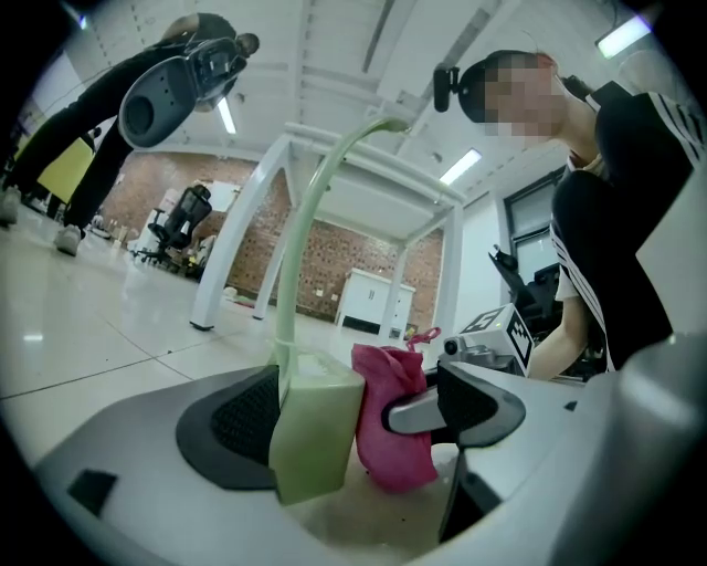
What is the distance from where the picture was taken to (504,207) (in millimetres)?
2211

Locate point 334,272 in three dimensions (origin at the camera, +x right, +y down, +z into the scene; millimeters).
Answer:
(-410, -197, 2658)

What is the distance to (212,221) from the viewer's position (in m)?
2.186

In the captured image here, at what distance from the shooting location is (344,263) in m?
2.723

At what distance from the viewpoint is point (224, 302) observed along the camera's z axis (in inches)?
38.73

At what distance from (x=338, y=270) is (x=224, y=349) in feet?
7.877

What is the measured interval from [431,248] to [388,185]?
9.937ft

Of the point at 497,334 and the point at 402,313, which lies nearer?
the point at 497,334

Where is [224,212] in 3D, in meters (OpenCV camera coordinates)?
(-2.287, -1.223, 2.266)

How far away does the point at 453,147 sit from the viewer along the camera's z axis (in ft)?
6.454

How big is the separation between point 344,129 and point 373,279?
247.3 cm

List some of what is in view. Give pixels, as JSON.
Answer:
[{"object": "bunched cloth", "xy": [393, 459]}]

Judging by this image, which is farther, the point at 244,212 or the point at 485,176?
the point at 485,176

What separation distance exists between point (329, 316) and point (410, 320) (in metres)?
1.436

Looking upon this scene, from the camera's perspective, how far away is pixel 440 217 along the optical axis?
28.18 inches

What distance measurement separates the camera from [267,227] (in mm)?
2452

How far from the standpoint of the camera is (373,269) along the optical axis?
2.861 meters

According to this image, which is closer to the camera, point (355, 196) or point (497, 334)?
point (497, 334)
